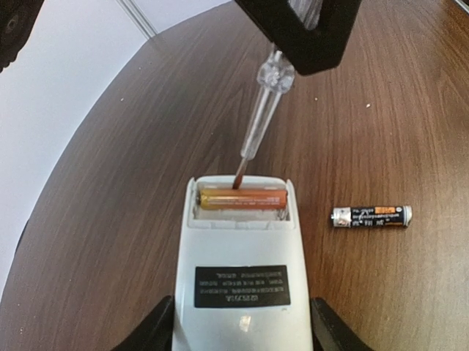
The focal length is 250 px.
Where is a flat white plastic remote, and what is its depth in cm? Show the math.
Location: (242, 253)
Edge pixels: (177, 263), (305, 263)
Size in the image = 305 - 177 = 128 px
Actual size ≈ 5.2 cm
Depth = focal length * actual size / size in the image = 250 * 5.2 / 128 = 10.2 cm
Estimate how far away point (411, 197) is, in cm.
11.3
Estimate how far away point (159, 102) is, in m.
0.306
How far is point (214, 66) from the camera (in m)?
0.292
